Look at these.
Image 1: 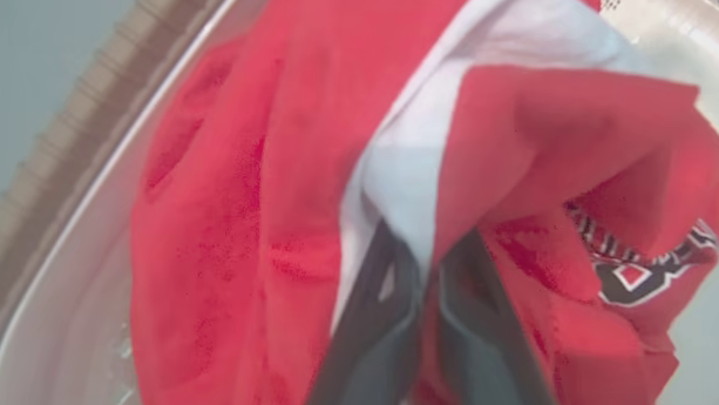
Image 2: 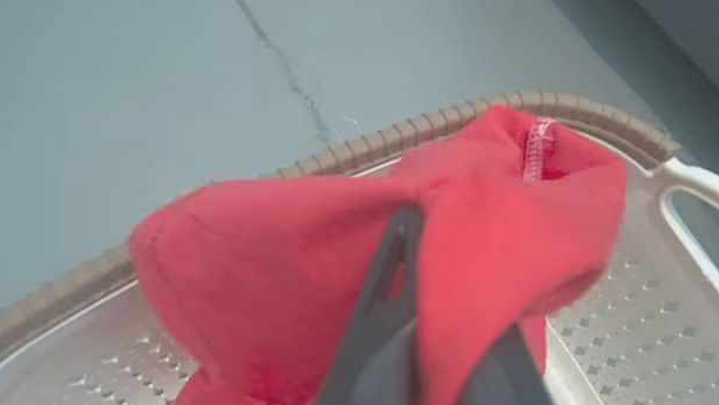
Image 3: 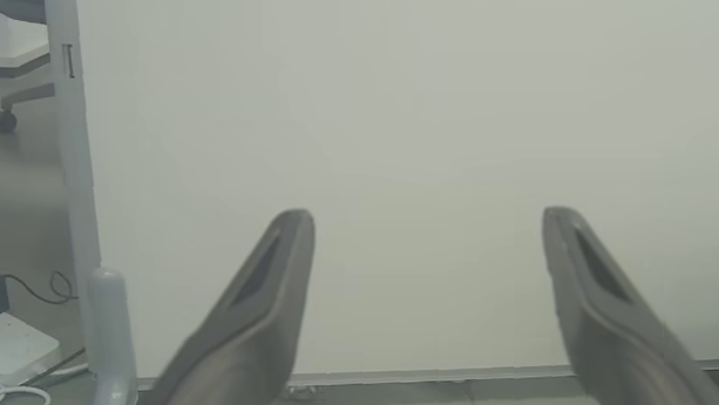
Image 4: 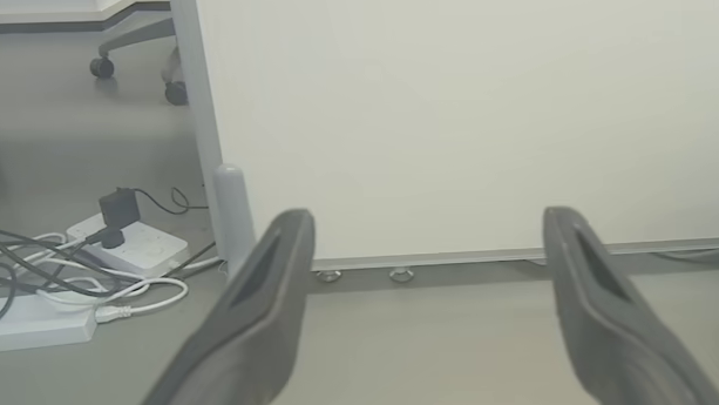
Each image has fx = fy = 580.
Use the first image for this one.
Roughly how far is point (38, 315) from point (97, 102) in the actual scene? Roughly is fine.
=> Roughly 65 mm
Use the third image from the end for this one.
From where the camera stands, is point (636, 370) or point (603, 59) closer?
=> Point (636, 370)
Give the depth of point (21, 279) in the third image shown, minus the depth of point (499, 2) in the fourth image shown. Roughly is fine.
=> 483 mm
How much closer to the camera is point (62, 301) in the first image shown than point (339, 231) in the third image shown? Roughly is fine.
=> 550 mm
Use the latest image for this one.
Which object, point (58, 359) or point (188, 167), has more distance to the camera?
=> Point (188, 167)
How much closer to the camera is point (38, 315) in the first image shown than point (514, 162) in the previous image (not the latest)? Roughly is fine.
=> 531 mm
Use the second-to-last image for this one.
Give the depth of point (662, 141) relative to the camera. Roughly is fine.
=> Roughly 700 mm
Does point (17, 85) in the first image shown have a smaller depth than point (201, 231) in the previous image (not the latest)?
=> Yes
